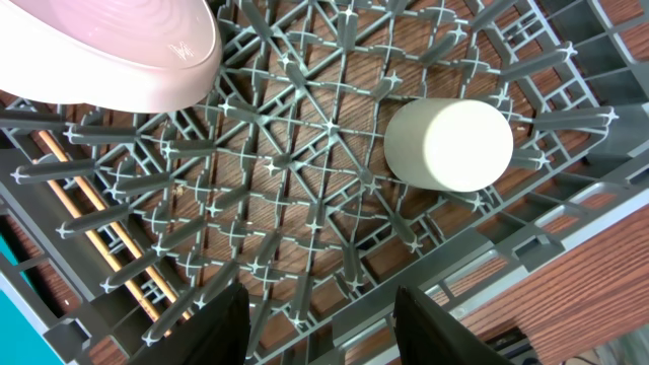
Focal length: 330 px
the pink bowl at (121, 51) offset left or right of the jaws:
11 cm to the left
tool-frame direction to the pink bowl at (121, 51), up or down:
up
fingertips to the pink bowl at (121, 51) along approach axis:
11 cm
